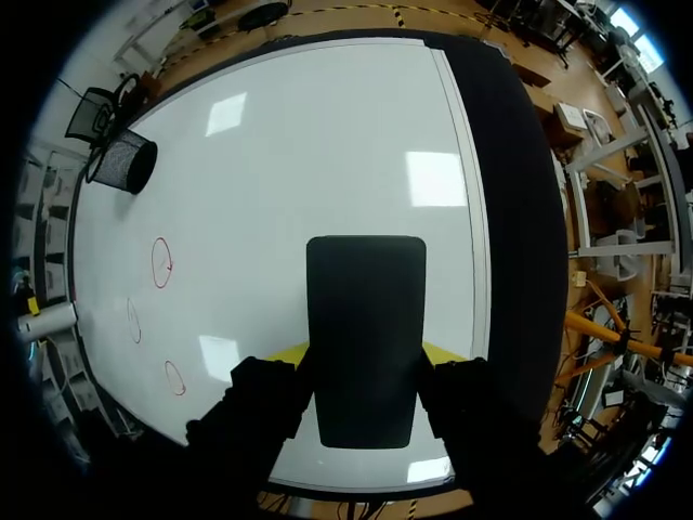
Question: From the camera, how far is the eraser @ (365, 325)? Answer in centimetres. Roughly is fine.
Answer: Roughly 9 centimetres.

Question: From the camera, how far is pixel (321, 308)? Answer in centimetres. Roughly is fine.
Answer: Roughly 9 centimetres.

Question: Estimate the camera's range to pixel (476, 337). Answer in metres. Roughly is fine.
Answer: Roughly 0.18 metres.

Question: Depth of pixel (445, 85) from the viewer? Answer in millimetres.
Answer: Roughly 185 millimetres.

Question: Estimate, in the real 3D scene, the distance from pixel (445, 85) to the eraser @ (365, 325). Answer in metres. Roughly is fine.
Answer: Roughly 0.26 metres.

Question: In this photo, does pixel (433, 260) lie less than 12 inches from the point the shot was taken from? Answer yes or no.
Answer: Yes.

